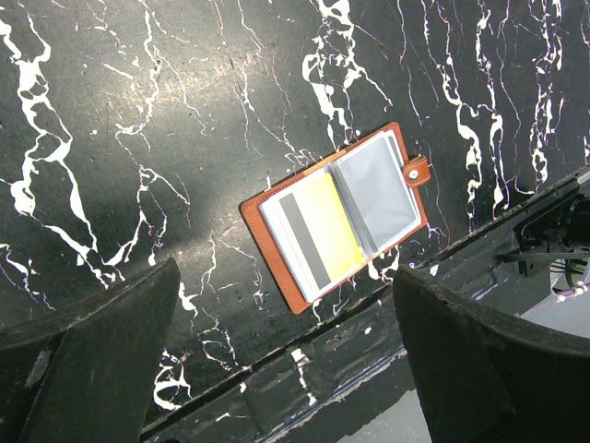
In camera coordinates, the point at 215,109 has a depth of 255mm.
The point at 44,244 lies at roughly 224mm from the camera.
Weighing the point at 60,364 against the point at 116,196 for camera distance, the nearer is the point at 60,364.
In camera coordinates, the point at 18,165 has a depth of 213mm.
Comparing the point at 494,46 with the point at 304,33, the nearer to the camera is the point at 304,33.
